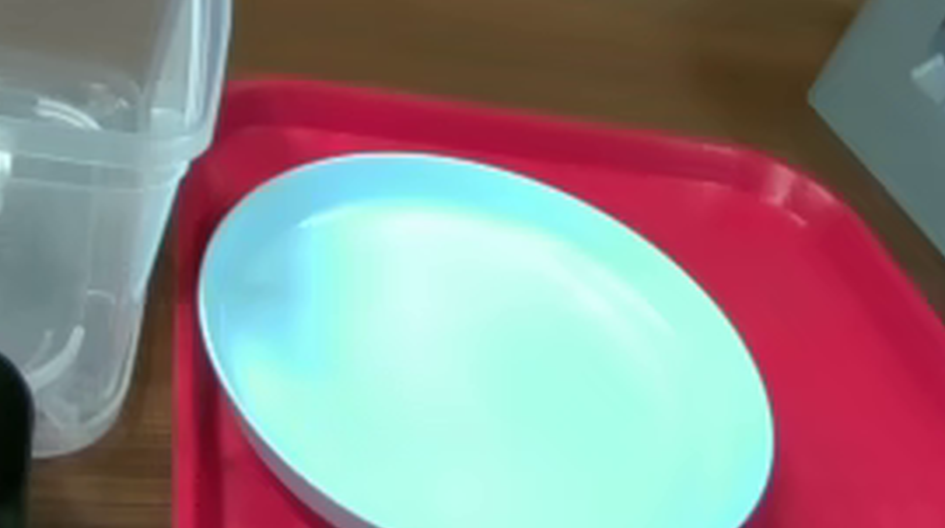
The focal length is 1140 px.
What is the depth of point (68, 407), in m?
0.297
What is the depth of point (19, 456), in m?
0.251
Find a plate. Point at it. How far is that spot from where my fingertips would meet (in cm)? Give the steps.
Where the fingertips would meet: at (414, 498), depth ≈ 9.5 cm
Plate: at (488, 375), depth ≈ 36.8 cm
Forward = object depth − fingertip depth = 36.8 − 9.5 = 27.3 cm
Right of the fingertips ≈ 2.1 cm
Down from the fingertips ≈ 5.7 cm
Distance = √(forward² + right² + down²) = √(27.3² + 2.1² + 5.7²) = 28.0 cm
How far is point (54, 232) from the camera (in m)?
0.260
